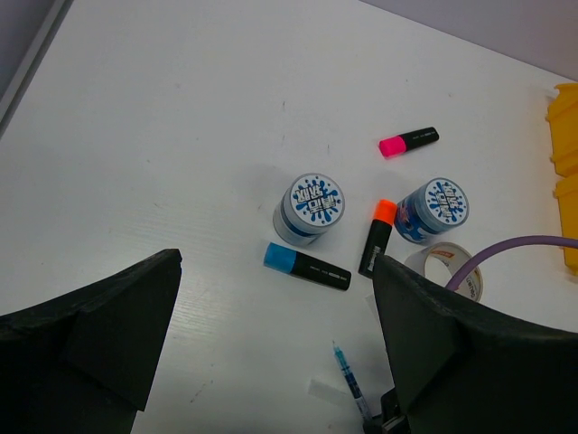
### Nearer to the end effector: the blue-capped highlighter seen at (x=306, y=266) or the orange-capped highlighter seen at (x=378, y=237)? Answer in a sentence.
Considering the orange-capped highlighter seen at (x=378, y=237) and the blue-capped highlighter seen at (x=306, y=266), the one nearest the gripper tips turns out to be the blue-capped highlighter.

